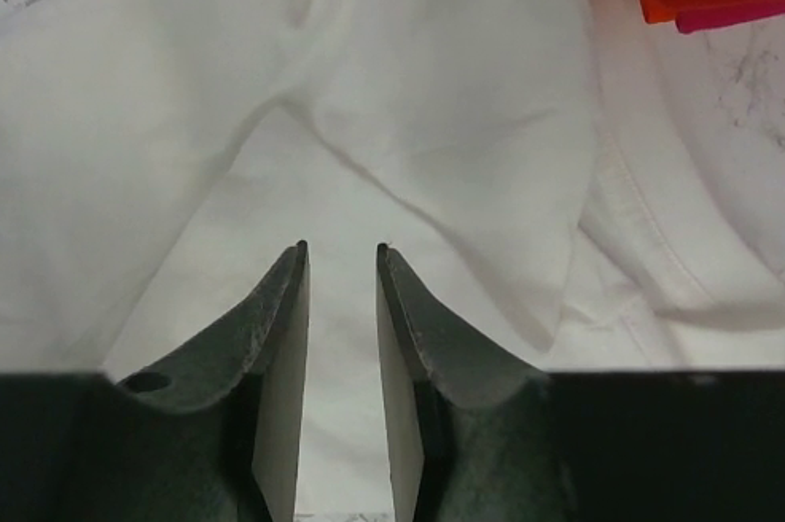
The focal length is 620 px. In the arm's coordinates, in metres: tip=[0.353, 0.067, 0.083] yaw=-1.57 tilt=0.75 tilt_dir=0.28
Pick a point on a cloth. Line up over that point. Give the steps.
Cloth: pixel (406, 62)
Spot straight below the gripper: (393, 206)
Error right in the image ~ 0.005 m
Error up in the image ~ 0.049 m
Image right, in the arm's axes = (cos(yaw), sin(yaw)) = (cos(-1.57), sin(-1.57)) = (0.001, -1.000)
Image up, in the arm's axes = (-sin(yaw), cos(yaw)) = (1.000, 0.001)
Move = error right * image right + error up * image up = 0.005 * (0.001, -1.000) + 0.049 * (1.000, 0.001) = (0.049, -0.005) m
Target = tip + move = (0.353, 0.067) + (0.049, -0.005) = (0.402, 0.062) m
Distance to move = sqrt(0.049**2 + (-0.005)**2) = 0.049 m
Lined up before moving (within 0.02 m)? 0.049 >= 0.02, so no
